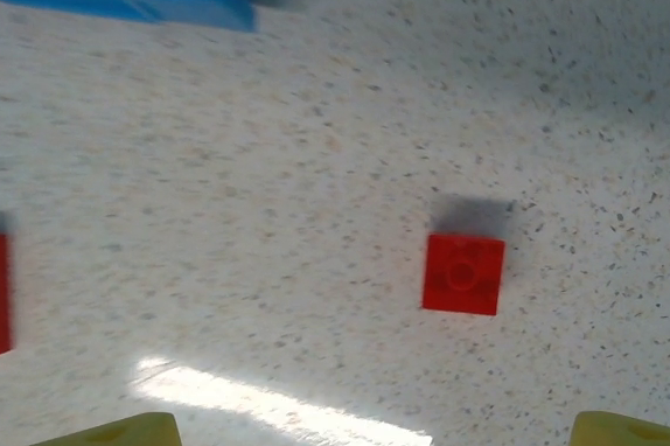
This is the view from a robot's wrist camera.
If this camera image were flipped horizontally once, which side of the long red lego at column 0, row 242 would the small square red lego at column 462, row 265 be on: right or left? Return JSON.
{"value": "left"}

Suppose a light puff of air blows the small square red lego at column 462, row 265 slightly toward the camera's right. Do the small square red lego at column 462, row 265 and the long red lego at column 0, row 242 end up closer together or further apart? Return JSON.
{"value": "further apart"}

